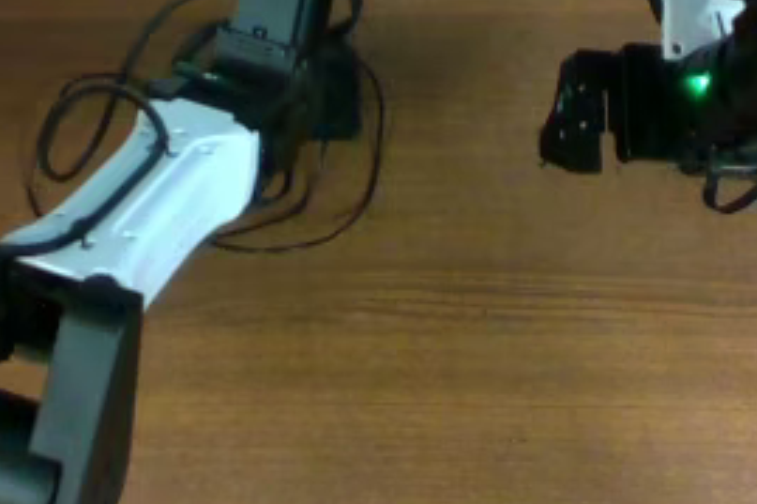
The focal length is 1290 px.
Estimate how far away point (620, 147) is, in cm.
69.7
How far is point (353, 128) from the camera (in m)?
0.879
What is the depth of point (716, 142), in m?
0.685
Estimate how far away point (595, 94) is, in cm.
71.1
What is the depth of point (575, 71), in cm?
70.9
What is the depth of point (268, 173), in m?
0.725
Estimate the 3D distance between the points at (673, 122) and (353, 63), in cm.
25.2
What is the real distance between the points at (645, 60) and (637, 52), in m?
0.007
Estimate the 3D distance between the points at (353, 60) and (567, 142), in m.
0.208
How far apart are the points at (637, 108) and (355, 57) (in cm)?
23.6
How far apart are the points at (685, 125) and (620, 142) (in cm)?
3.5
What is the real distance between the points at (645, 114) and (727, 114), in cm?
5.0
